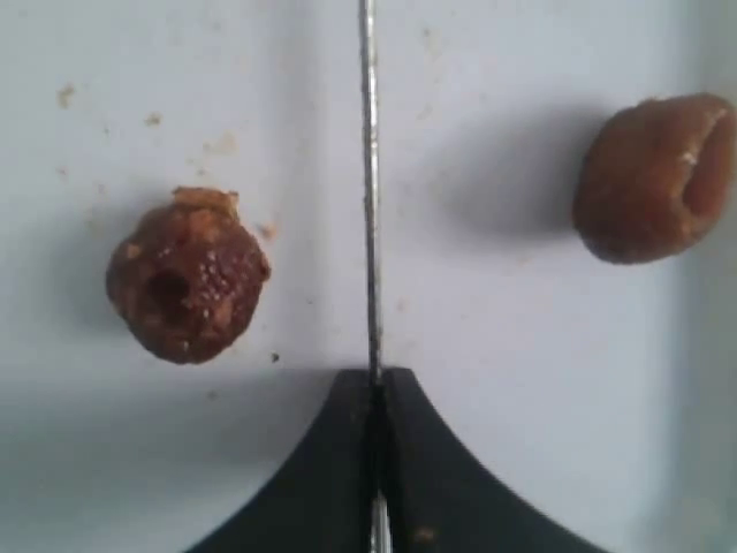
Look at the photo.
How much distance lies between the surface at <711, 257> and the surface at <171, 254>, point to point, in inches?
Approx. 4 inches
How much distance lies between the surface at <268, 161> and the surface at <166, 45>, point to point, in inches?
Approx. 1 inch
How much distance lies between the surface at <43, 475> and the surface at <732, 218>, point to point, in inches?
Approx. 6 inches
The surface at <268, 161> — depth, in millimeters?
Approx. 107 millimeters
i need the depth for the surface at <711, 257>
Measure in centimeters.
Approx. 11 centimeters
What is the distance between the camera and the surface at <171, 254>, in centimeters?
Approx. 9 centimeters
